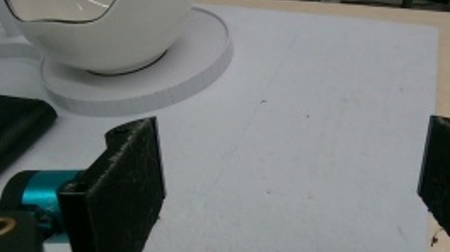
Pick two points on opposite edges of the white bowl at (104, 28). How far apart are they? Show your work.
Real size ≈ 12.0 cm
Edges: (12, 15), (186, 15)
Apparent size = 186 - 12 = 174 px
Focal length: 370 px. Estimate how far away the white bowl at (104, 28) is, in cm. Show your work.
Depth = focal length · real size / apparent size = 370 · 12.0 / 174 = 25.5 cm
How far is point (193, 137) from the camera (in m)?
0.26
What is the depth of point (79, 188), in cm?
7.2
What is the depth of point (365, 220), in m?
0.20
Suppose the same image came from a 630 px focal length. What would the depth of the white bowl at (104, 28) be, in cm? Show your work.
Depth = focal length · real size / apparent size = 630 · 12.0 / 174 = 43.4 cm
